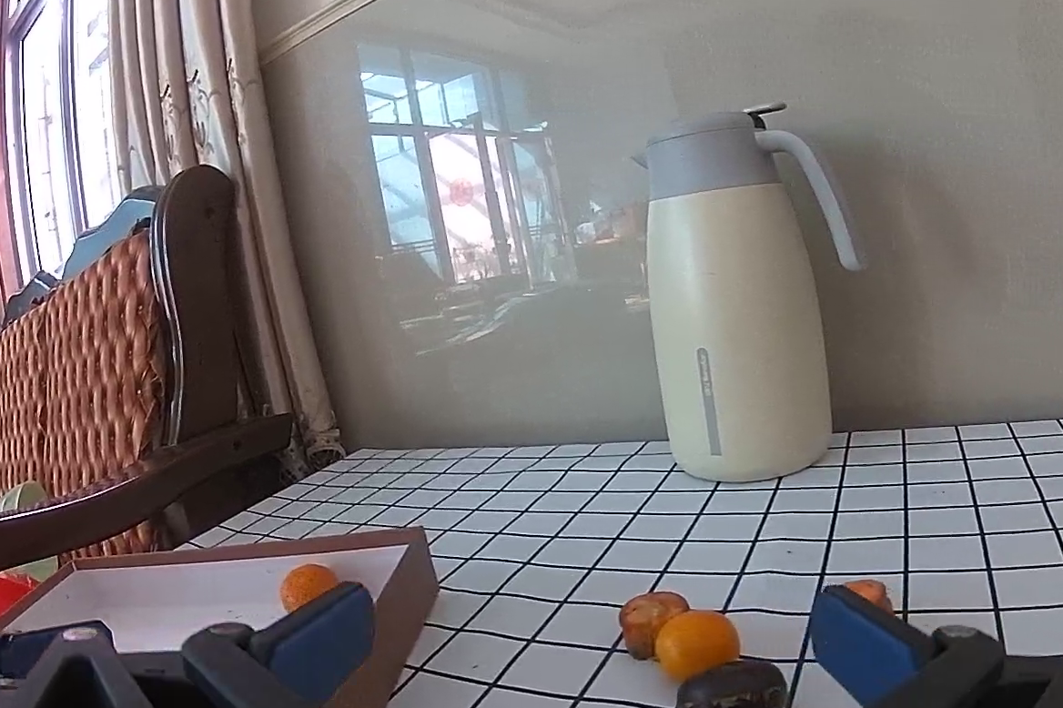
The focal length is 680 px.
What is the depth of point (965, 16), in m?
0.43
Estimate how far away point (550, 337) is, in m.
0.69
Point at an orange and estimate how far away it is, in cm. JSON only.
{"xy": [694, 643], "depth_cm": 27.5}
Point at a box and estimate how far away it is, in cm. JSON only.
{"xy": [154, 601], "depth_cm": 42.2}
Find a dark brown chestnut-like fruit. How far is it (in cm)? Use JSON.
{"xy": [725, 701], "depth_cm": 23.3}
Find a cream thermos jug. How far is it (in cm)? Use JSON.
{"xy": [730, 281], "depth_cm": 46.1}
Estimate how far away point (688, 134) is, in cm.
44.5
